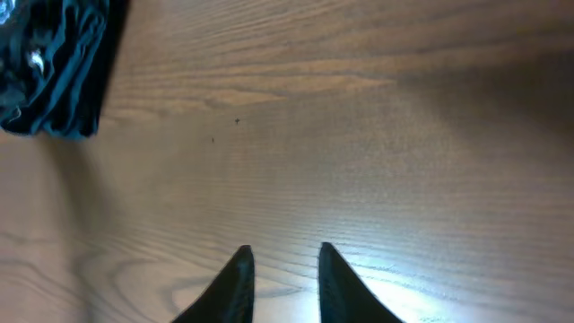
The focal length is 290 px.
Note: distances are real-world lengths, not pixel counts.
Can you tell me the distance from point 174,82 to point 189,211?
159 millimetres

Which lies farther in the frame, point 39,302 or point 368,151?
point 39,302

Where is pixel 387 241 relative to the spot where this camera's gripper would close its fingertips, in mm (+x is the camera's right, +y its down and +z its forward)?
(81, 29, 134)

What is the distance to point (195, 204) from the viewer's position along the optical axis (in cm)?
32.9

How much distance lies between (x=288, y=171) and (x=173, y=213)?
16.1 centimetres

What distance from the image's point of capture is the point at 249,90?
0.30 metres

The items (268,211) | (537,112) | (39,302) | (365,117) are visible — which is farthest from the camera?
(39,302)

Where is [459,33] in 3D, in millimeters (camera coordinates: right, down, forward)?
(130, -94, 214)

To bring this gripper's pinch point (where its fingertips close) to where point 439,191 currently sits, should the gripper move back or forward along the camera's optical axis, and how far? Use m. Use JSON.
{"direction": "forward", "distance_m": 0.119}

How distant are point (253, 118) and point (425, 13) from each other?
17.5 centimetres

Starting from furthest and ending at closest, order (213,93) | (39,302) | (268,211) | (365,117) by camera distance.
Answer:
1. (39,302)
2. (213,93)
3. (268,211)
4. (365,117)

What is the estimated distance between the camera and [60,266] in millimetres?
462

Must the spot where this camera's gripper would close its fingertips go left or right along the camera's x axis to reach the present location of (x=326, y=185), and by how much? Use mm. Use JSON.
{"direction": "right", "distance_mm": 37}

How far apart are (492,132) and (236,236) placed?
0.24 metres

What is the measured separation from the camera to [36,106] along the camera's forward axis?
384 mm

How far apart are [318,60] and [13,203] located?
648 millimetres

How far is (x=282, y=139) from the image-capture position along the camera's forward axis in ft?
0.92

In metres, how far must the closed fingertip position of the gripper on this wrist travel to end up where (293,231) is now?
0.18

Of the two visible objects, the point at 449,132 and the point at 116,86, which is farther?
the point at 116,86

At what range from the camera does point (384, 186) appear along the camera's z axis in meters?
0.23

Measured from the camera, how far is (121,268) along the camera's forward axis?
38.6 centimetres

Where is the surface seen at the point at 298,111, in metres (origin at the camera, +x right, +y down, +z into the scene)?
(0.013, -0.046, 0.274)

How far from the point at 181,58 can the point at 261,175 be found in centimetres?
18.7

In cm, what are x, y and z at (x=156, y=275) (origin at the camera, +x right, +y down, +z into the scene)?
(-15.6, 14.1, 35.3)

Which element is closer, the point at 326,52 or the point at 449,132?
the point at 449,132

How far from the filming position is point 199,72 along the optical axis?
0.34 meters

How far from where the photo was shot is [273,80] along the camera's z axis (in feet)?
0.95
